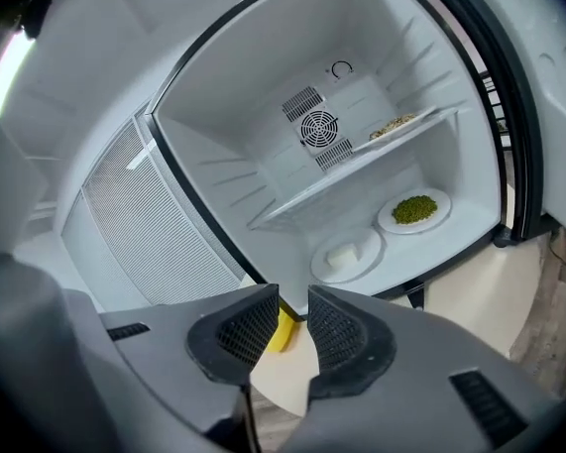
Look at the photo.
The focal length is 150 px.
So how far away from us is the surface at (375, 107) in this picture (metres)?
0.229
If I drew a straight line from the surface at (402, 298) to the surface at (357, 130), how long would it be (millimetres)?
340
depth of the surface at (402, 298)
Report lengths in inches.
7.6
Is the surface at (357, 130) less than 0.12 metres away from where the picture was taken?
nope
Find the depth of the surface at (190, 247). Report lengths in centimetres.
121.8
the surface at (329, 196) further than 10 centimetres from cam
yep
